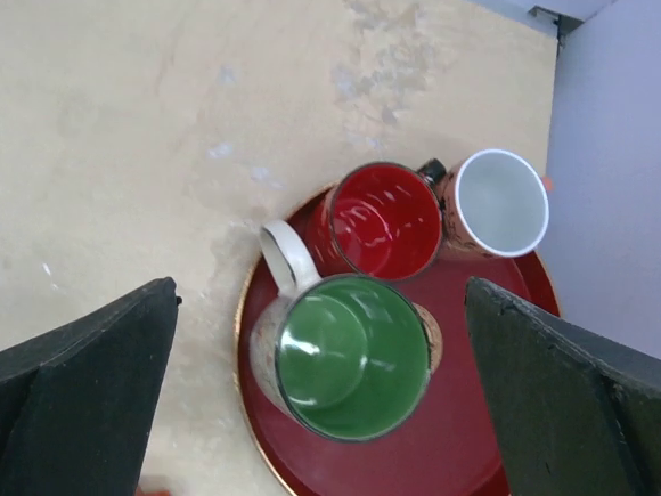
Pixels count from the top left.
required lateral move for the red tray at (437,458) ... right
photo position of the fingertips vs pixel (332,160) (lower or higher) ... lower
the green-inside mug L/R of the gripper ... right
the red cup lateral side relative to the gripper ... right
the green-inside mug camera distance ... 40.1 centimeters
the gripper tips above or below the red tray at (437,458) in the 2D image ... above
